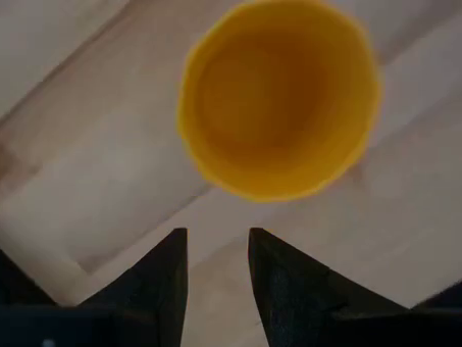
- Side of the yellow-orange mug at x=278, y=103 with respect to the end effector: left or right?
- Right.
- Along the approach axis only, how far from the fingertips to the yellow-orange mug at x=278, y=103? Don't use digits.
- One hundred forty-two millimetres.
